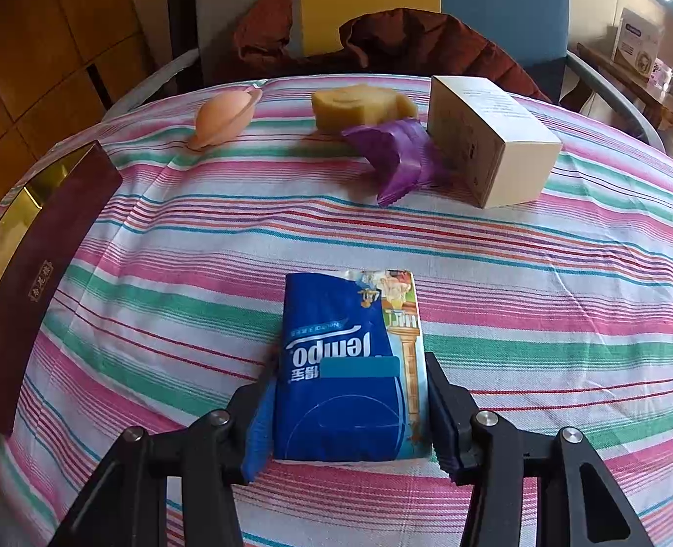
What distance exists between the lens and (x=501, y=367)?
11.7 centimetres

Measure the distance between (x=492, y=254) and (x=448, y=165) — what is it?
0.261 feet

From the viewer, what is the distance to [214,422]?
0.240 ft

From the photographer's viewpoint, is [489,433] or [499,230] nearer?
[489,433]

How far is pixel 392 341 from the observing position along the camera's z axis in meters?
0.10

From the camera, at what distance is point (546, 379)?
0.359ft

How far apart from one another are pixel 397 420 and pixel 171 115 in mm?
412

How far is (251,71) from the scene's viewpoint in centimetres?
50.7

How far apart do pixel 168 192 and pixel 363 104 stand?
0.16m

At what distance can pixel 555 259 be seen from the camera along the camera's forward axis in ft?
0.48

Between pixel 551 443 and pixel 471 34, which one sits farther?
pixel 471 34

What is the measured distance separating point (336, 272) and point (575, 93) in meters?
1.30

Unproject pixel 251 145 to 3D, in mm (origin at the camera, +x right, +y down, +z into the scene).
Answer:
(-70, -105, 226)

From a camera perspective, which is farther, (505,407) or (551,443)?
(505,407)

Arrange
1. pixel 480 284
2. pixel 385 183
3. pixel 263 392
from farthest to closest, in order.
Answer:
pixel 385 183 → pixel 480 284 → pixel 263 392

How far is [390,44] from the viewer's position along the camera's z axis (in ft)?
1.27

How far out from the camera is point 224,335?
136mm

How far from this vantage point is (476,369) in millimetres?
118

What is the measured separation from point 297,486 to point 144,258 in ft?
0.54

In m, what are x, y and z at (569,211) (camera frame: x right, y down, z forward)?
(0.163, -0.045, 0.163)

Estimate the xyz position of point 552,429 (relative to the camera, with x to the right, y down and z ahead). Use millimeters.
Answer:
(95, 69, 95)

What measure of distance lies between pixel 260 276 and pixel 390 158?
0.10m

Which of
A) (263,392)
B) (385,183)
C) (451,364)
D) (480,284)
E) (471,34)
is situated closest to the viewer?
(263,392)
